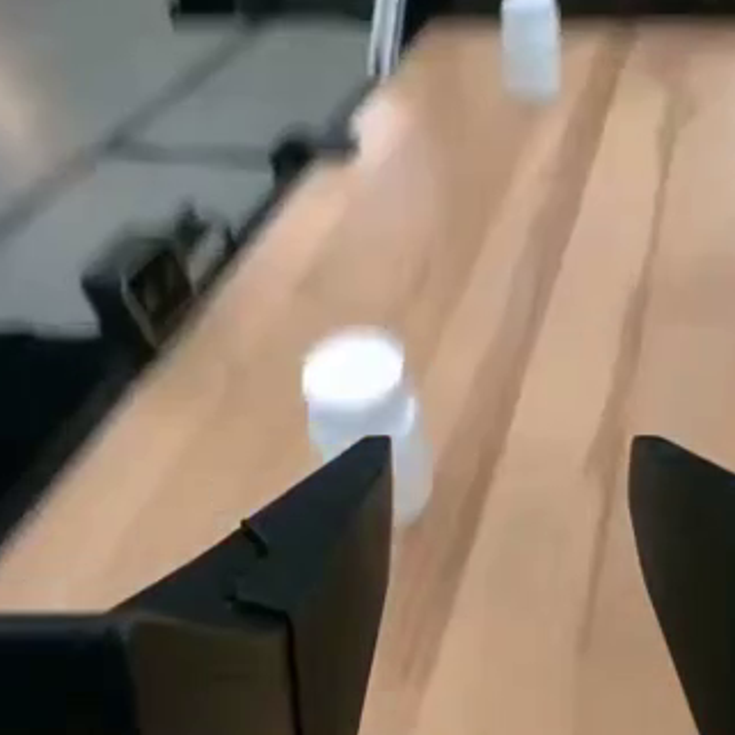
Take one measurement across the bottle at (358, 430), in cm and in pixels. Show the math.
Real size ≈ 3.7 cm
Endpoints: (313, 440), (418, 418)
Apparent size = √((418 - 313)² + (440 - 418)²) = 107 px
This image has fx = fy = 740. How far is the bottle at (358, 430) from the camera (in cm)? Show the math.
Distance from the camera = focal length · real size / apparent size = 740 · 3.7 / 107 = 25.6 cm
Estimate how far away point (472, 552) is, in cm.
27.3
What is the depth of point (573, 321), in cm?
35.6
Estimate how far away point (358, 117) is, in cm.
54.3
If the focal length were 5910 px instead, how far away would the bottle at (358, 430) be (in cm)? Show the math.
Distance from the camera = focal length · real size / apparent size = 5910 · 3.7 / 107 = 204.4 cm
